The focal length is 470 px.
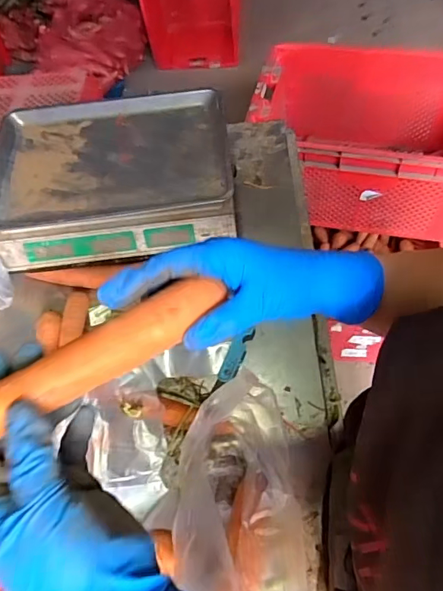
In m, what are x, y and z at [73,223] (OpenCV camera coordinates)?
(-0.196, -0.097, 0.630)

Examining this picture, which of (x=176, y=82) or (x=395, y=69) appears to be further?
(x=176, y=82)

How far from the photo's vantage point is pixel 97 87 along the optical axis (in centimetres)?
188.3

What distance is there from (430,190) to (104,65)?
1.406 metres

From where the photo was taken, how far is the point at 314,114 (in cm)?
134.6

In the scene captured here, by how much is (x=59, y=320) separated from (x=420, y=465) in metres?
0.517

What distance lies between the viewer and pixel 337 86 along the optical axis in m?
1.281

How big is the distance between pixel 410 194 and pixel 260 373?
0.752 metres

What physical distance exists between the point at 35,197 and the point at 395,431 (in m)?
0.562

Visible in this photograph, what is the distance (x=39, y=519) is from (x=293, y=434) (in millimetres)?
372

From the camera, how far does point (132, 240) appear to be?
0.644 metres

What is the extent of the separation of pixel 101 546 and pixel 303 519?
32.7cm

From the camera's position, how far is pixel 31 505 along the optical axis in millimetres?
235

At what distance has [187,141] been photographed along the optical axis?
0.662 metres

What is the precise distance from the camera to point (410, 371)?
27.7cm

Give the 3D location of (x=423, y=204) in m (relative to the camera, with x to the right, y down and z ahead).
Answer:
(0.511, -0.231, 1.134)

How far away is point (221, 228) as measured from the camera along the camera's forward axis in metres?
0.634

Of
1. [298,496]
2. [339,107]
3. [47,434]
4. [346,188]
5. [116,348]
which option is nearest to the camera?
[47,434]

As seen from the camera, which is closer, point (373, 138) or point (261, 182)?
point (261, 182)

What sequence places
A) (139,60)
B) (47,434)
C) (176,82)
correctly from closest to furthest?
(47,434) → (139,60) → (176,82)

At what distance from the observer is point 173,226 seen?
637 millimetres

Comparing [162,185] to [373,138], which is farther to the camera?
[373,138]

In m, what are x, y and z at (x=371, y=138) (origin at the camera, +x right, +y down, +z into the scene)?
(0.465, -0.486, 1.387)
